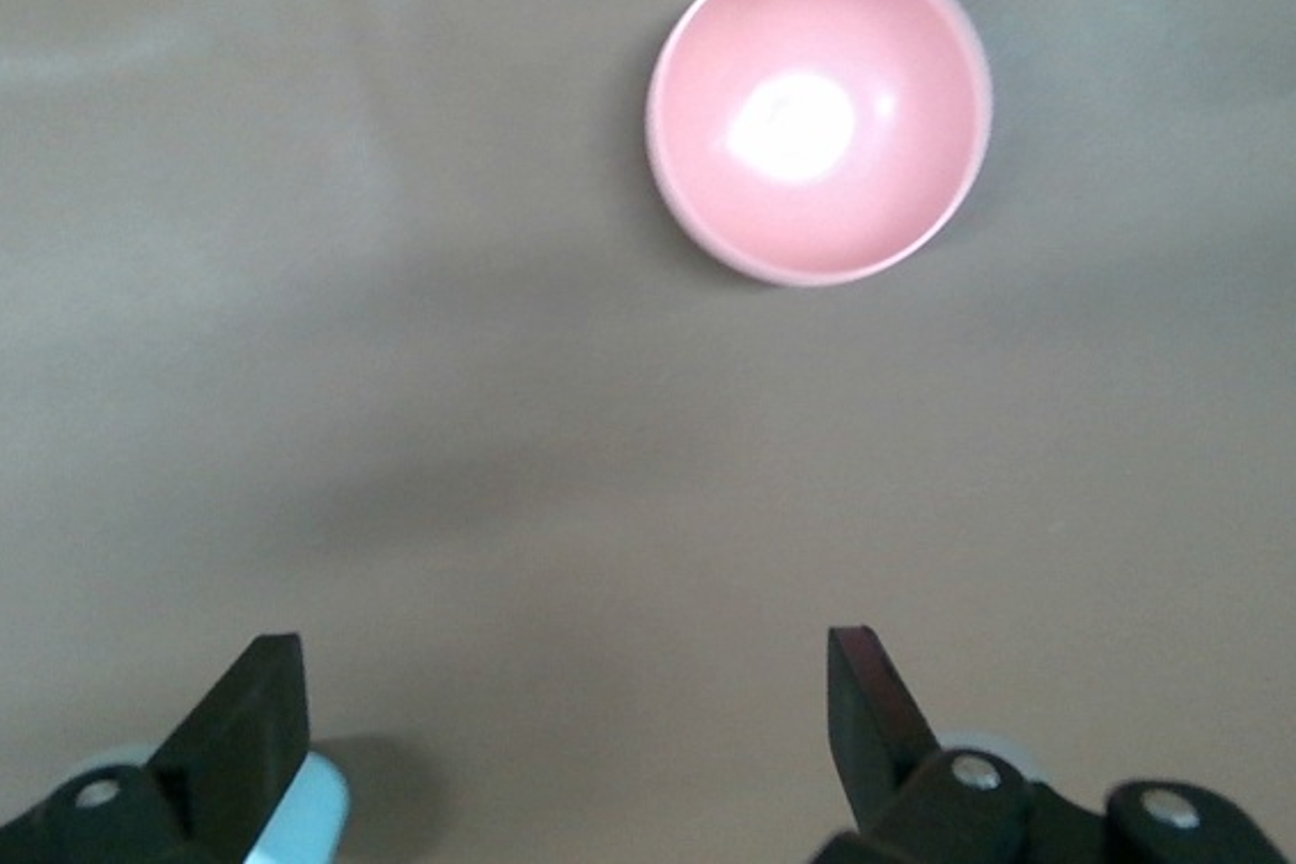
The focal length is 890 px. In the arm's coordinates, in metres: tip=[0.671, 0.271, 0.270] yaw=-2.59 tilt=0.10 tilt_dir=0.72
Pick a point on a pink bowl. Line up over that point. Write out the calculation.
Pink bowl: at (820, 90)
Where the gripper would land: (653, 366)
Gap right in the picture: about 0.076 m
Gap up in the picture: about 0.128 m
Picture right, in the arm's axes = (cos(yaw), sin(yaw)) = (cos(-2.59), sin(-2.59)) = (-0.852, -0.524)
Picture up, in the arm's axes = (-sin(yaw), cos(yaw)) = (0.524, -0.852)
Move = gap right * picture right + gap up * picture up = 0.076 * (-0.852, -0.524) + 0.128 * (0.524, -0.852) = (0.002, -0.149) m
Goal = tip + move = (0.671, 0.271) + (0.002, -0.149) = (0.673, 0.122) m
Distance to move = sqrt(0.002^2 + (-0.149)^2) = 0.149 m
Lined up before the move (within 0.02 m)? 0.149 >= 0.02, so no
